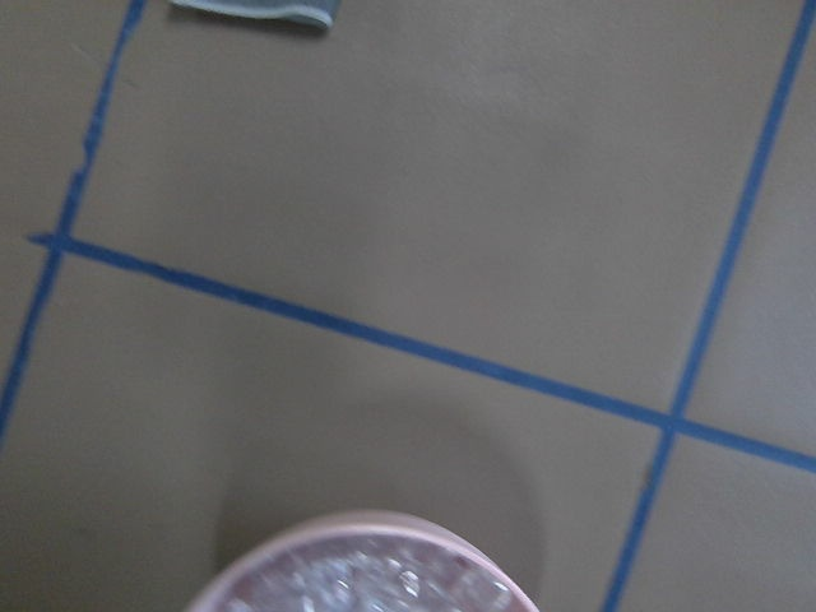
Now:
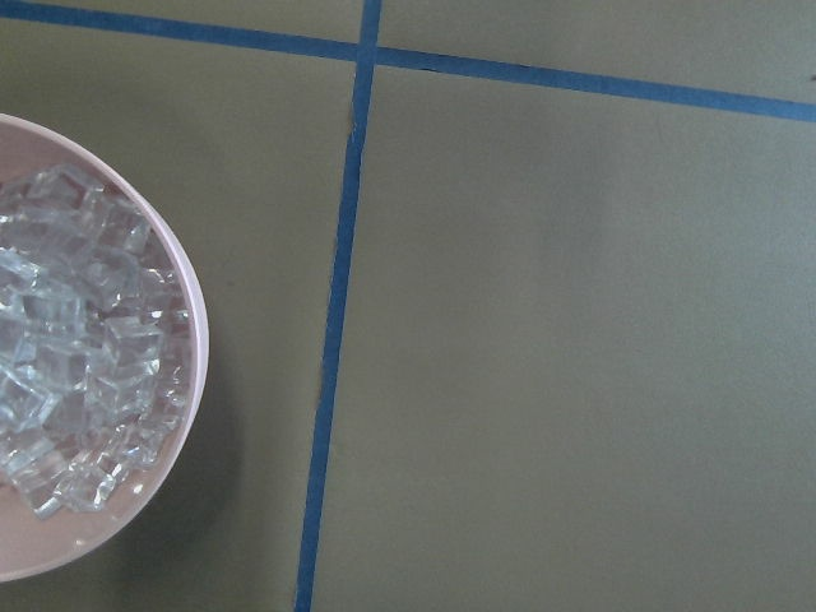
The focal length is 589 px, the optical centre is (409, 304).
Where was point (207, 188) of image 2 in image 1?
[511, 516]
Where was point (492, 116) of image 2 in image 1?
[768, 493]
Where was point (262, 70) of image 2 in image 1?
[579, 423]
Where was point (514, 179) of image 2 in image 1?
[777, 549]
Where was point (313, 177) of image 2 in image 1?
[605, 521]
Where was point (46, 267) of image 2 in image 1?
out of view
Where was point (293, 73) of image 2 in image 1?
[606, 429]
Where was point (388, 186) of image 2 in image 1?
[668, 539]
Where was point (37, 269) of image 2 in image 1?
out of view
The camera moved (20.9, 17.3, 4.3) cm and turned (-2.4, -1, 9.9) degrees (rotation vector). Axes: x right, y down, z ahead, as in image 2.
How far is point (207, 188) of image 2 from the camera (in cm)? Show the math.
Same point in image 1: (511, 516)
Lens distortion: small
Without the rotation = (511, 516) rotated by (2.4, 1, -9.9) degrees = (553, 468)
Disparity in x = 553 - 207 = 346 px
Pixels from centre = 553 - 409 = 144 px
Depth = (focal length * move right - pixels from centre * move ahead) / disparity = (589 * 20.9 - 144 * 4.3) / 346 = (12310.1 - 619.2) / 346 = 11690.9 / 346 = 33.8 cm
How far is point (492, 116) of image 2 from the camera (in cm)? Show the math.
Same point in image 1: (768, 493)
Lens distortion: small
Without the rotation = (768, 493) rotated by (2.4, 1, -9.9) degrees = (804, 403)
Disparity in x = 804 - 492 = 312 px
Pixels from centre = 804 - 409 = 395 px
Depth = (focal length * move right - pixels from centre * move ahead) / disparity = (589 * 20.9 - 395 * 4.3) / 312 = (12310.1 - 1698.5) / 312 = 10611.6 / 312 = 34.0 cm
